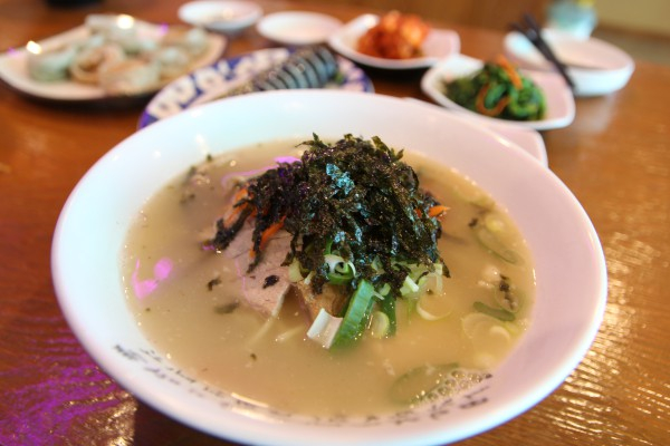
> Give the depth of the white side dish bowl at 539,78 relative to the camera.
57 cm.
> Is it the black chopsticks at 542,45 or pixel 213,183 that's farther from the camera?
The black chopsticks at 542,45.
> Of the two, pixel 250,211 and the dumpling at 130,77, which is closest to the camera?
Pixel 250,211.
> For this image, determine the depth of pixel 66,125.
51 cm.
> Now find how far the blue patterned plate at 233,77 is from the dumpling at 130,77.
9 cm.
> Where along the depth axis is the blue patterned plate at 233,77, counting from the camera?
56 cm.
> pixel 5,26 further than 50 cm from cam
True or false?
True.
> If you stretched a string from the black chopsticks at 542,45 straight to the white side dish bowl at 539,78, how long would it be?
5 cm.
